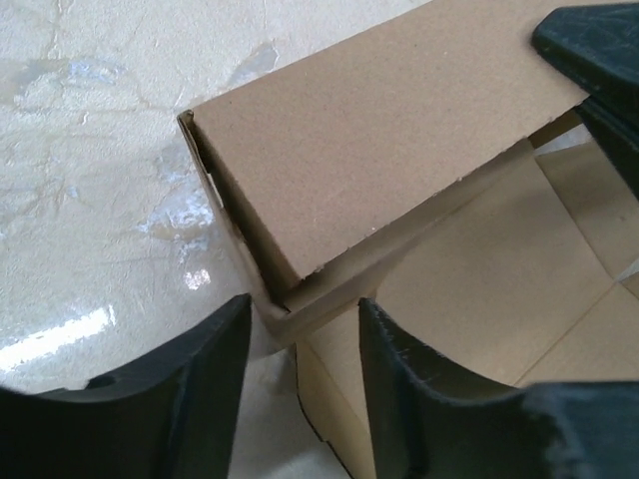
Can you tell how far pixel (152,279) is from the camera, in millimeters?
164 mm
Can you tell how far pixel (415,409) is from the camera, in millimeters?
64 mm
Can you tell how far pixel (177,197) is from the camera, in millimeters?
173 mm
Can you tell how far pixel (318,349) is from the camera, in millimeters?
175 mm
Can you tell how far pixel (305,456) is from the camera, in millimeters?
165 mm
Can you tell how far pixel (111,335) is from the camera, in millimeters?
155 mm
